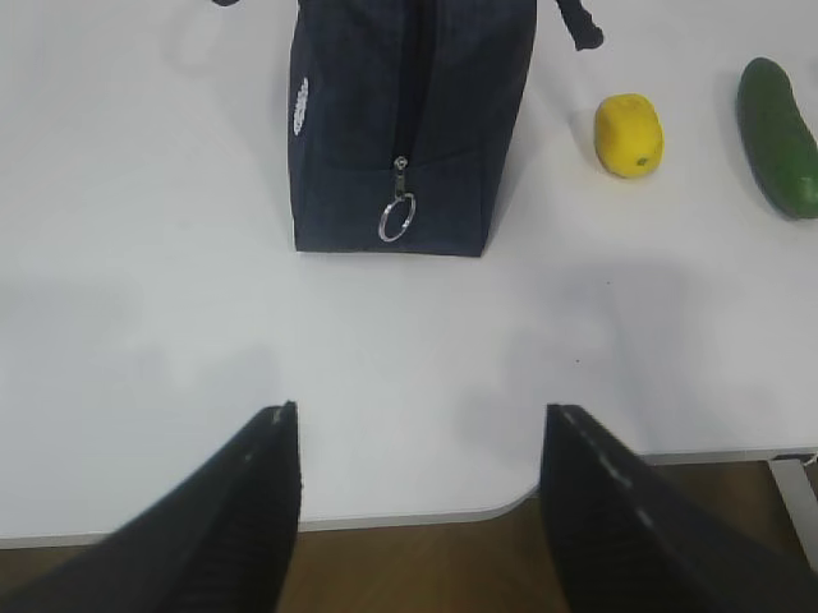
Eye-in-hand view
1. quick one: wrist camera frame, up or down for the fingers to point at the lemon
up
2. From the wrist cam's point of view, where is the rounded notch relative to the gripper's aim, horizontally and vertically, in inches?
2.1 to the right, 6.3 down
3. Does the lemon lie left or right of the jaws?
right
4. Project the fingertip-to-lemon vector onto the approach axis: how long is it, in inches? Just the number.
14.7
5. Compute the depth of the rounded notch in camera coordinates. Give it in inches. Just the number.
13.5
